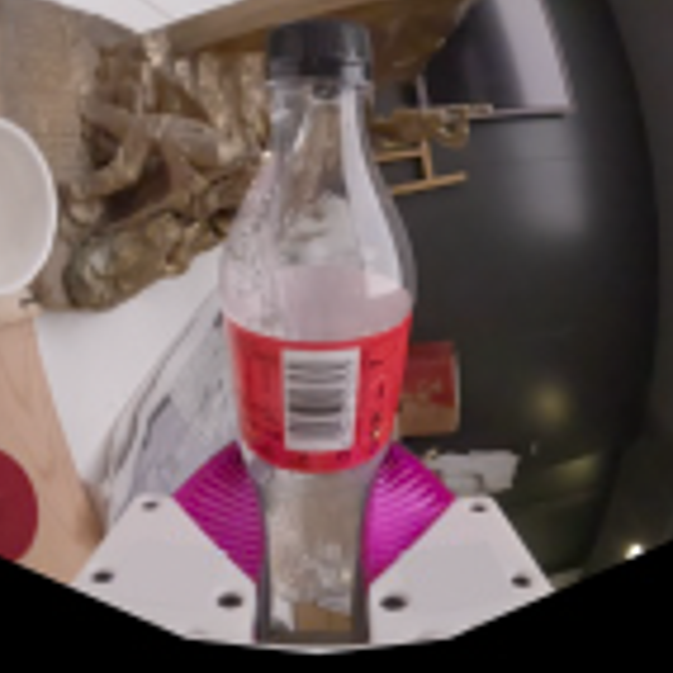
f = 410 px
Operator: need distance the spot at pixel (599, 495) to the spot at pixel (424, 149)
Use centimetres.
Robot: Roughly 297.0 cm in a straight line.
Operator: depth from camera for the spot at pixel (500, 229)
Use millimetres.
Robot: Estimated at 2087 mm.
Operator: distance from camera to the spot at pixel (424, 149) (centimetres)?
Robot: Looks like 197.0 cm.
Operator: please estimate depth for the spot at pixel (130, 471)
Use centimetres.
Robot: 31.6 cm from the camera.
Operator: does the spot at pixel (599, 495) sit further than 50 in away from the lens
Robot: yes
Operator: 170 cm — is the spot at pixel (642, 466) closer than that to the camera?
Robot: no
